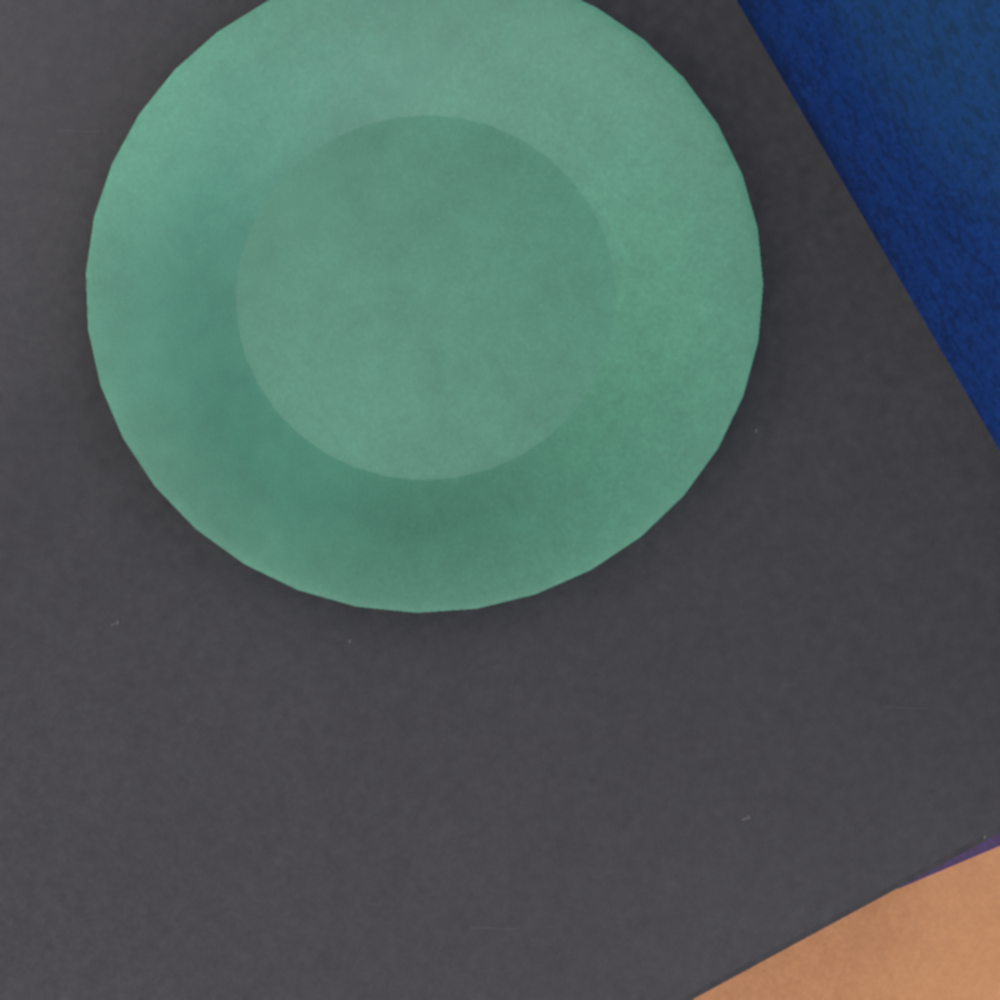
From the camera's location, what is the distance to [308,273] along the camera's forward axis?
0.875 m

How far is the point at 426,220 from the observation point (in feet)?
2.883

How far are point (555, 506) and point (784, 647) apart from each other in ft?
0.294

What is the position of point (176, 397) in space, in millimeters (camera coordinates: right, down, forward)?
(-108, -34, 854)

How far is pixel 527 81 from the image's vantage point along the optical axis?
0.883 meters

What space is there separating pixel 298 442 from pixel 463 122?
0.417 ft

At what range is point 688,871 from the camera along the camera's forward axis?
2.741 feet

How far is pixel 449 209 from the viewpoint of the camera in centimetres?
88.0

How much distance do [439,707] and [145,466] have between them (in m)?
0.125

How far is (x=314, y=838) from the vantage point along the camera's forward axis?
83.7cm

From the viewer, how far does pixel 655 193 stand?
87.3 centimetres

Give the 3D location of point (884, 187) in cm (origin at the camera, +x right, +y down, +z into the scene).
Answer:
(12.7, -10.3, 84.5)

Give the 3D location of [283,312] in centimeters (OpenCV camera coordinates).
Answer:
(-7.4, -6.4, 87.2)

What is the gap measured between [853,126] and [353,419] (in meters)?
0.193

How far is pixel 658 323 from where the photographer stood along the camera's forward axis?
0.866 m

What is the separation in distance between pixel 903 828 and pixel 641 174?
23.8 centimetres

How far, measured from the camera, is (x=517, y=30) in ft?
2.889

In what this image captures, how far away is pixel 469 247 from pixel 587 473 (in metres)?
0.091
